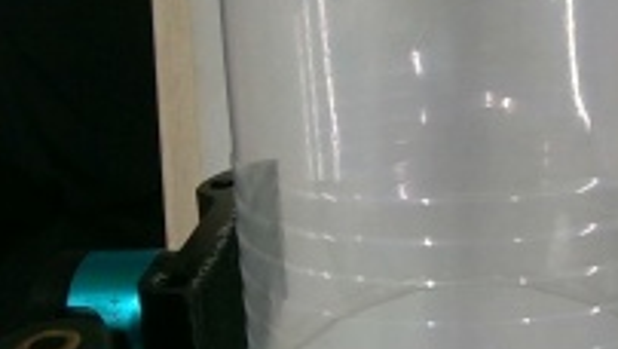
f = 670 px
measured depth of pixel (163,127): 20.8cm
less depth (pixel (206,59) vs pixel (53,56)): pixel (206,59)
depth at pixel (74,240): 37.7cm
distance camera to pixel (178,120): 20.6cm
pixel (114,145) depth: 36.9cm
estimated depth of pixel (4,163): 36.9cm
